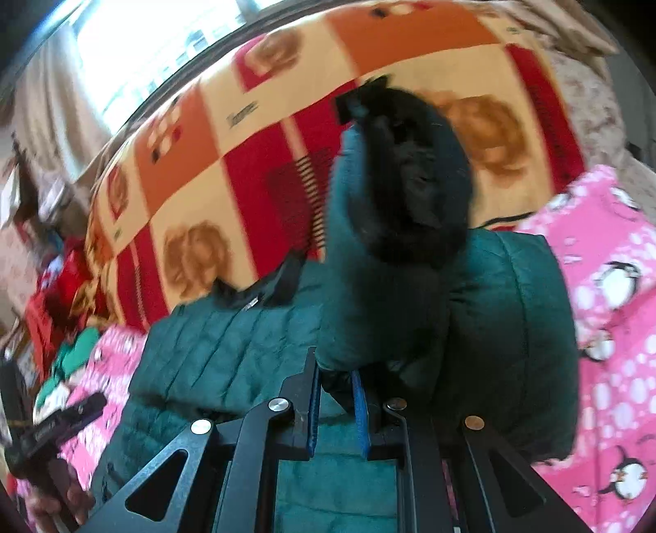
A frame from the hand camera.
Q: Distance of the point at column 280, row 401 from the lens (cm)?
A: ~7.6 cm.
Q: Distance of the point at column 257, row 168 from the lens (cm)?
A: ~34.3 cm.
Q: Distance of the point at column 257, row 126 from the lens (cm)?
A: ~32.3 cm.
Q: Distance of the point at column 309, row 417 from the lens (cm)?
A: ~7.3 cm.
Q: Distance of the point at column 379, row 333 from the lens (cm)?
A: ~7.2 cm.
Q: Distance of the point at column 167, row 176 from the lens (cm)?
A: ~39.3 cm.
